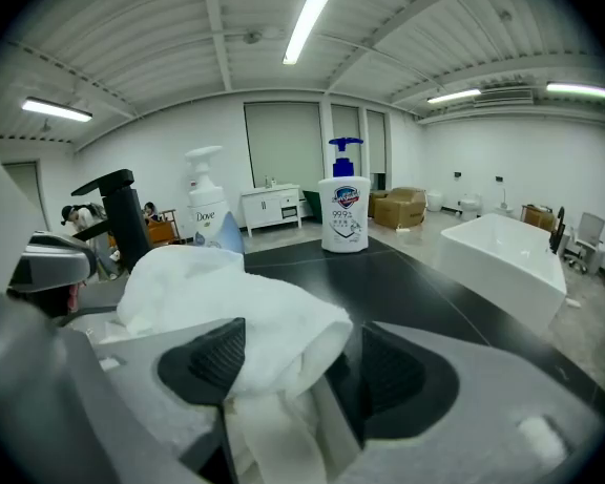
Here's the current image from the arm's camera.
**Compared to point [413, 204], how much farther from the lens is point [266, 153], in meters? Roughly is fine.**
approx. 0.5m

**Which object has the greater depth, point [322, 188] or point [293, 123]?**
point [293, 123]

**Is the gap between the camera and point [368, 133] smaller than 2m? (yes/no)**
no

